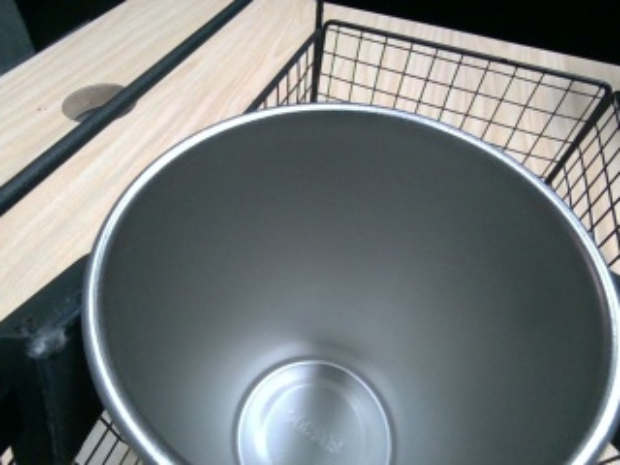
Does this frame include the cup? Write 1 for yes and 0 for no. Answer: 1
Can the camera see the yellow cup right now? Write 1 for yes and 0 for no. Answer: 0
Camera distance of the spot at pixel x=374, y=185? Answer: 68 mm
